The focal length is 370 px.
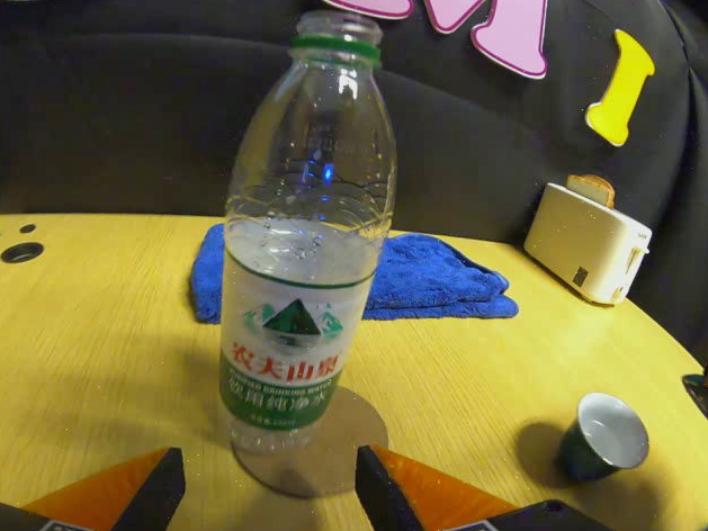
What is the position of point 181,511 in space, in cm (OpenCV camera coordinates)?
(-8.1, 15.0, 13.0)

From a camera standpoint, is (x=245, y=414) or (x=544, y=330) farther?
(x=544, y=330)

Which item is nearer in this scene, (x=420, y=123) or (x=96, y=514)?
(x=96, y=514)

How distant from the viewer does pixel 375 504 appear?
0.11 meters

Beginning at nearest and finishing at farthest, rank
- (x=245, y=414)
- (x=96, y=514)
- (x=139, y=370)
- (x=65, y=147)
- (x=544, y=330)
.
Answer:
(x=96, y=514) → (x=245, y=414) → (x=139, y=370) → (x=65, y=147) → (x=544, y=330)

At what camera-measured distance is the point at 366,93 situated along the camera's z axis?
110mm

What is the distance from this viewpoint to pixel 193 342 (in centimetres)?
25.3

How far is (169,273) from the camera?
32.5cm

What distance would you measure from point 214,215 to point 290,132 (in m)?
0.38

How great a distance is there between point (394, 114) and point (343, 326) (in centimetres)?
37.1

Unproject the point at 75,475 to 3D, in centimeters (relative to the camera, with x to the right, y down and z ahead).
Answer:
(-14.9, 13.8, 12.2)

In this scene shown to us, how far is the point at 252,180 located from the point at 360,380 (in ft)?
0.67

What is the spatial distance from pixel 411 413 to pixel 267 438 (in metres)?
0.12

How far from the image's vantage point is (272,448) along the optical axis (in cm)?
17.5

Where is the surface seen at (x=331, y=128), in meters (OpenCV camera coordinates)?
(-0.005, -0.051, 0.109)

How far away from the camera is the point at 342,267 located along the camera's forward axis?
130 millimetres

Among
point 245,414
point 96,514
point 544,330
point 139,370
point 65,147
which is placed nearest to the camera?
point 96,514

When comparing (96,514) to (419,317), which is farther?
(419,317)

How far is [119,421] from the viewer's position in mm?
168

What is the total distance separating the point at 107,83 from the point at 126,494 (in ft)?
1.34

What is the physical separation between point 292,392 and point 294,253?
0.08m

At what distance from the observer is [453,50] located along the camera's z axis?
378 millimetres

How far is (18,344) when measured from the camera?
0.18 metres
